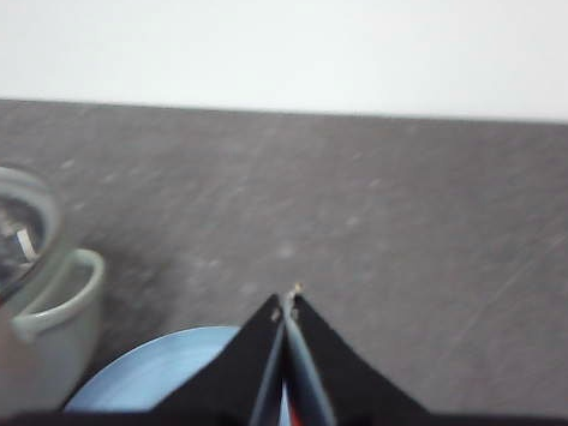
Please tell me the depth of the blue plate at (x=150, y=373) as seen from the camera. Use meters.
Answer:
Roughly 0.437m.
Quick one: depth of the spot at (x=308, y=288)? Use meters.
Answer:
Roughly 0.520m.
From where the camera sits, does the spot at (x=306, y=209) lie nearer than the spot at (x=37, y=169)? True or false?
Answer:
True.
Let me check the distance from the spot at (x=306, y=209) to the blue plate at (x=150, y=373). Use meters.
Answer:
Roughly 0.265m.
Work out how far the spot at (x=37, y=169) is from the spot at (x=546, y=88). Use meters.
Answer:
Roughly 0.702m.
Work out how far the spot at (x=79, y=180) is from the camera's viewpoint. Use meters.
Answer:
Roughly 0.706m.
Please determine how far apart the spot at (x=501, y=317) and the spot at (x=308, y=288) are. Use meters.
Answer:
Roughly 0.173m.
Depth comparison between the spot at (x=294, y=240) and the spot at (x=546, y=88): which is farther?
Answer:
The spot at (x=546, y=88).
